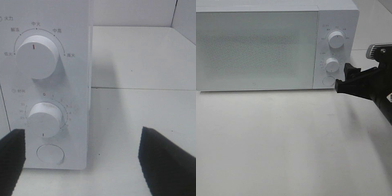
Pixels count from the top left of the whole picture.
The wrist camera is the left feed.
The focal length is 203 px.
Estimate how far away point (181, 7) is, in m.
0.901
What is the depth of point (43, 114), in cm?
21.2
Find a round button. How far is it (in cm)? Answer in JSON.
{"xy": [50, 154], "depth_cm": 26.5}
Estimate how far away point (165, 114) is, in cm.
41.9
